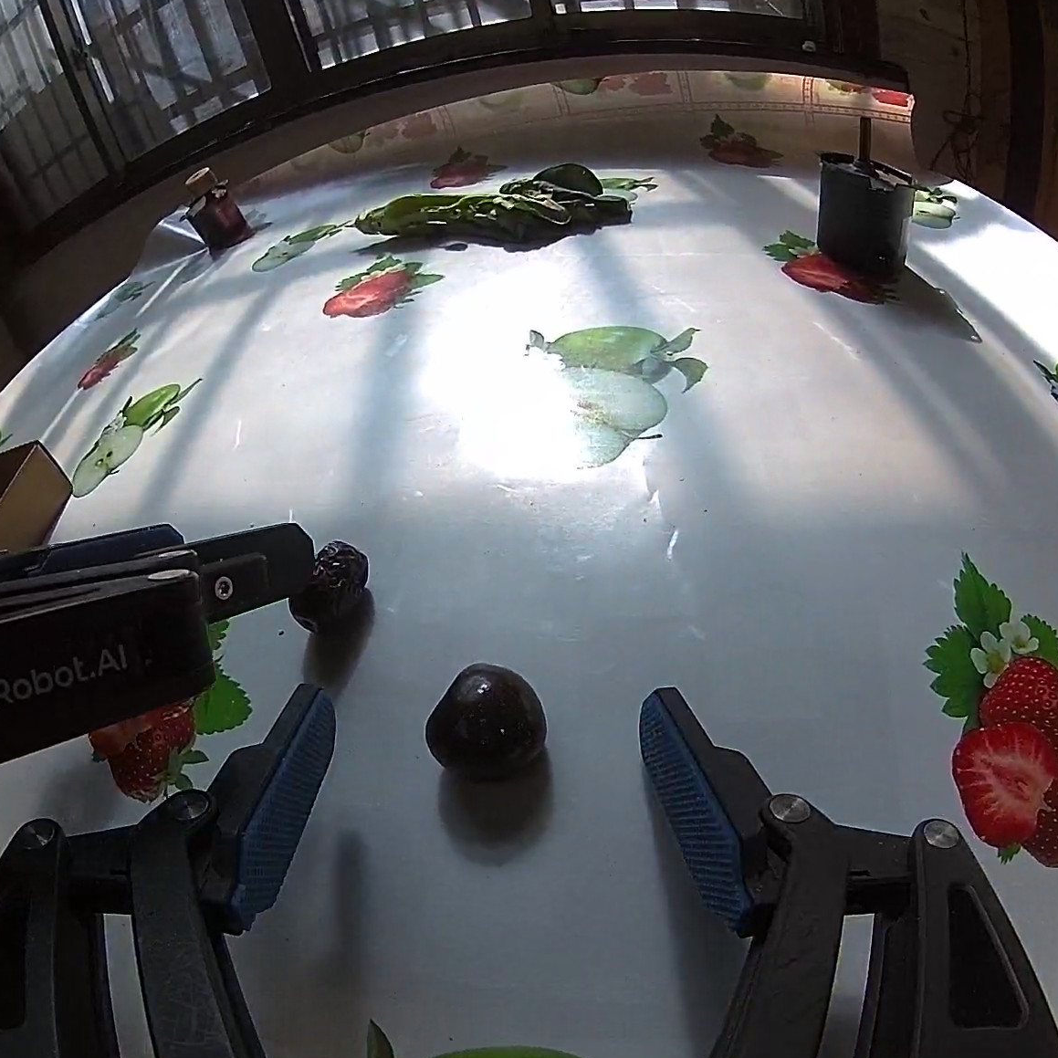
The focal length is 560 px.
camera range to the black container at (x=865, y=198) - 0.20 m.
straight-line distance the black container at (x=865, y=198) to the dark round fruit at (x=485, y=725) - 0.31 m.
